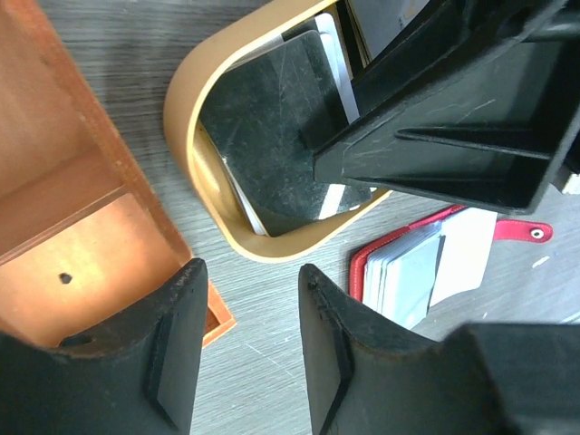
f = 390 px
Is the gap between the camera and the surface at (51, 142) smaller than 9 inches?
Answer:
yes
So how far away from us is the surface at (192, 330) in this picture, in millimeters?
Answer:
Its depth is about 112 millimeters.
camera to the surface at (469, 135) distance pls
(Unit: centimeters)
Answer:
The depth is 14.0 centimeters.
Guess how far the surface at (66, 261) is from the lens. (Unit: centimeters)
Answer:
I'd say 17.0 centimeters.
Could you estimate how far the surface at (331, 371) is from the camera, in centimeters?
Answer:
Approximately 8.1 centimeters.
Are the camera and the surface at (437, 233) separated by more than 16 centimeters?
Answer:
yes
